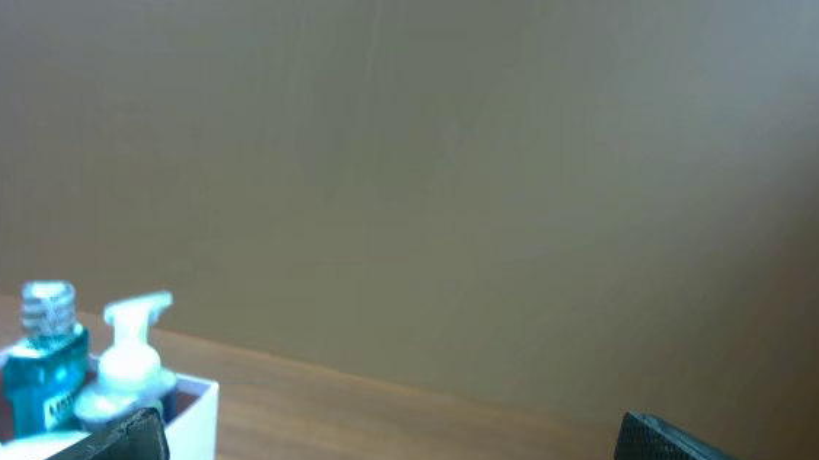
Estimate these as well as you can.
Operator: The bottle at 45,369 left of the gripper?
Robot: Yes.
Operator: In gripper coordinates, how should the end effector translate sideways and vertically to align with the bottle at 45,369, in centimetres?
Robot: 25.6 cm to the left and 13.7 cm down.
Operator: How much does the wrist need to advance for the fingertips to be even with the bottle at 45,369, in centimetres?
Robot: About 19.6 cm.
